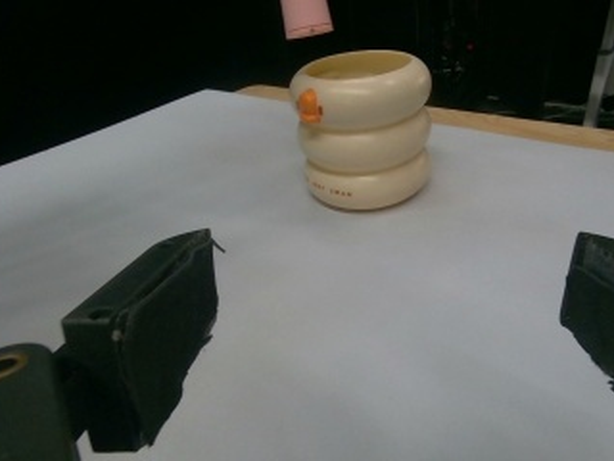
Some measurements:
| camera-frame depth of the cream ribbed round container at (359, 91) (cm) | 26.6 |
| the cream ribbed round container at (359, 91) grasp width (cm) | 9.4 |
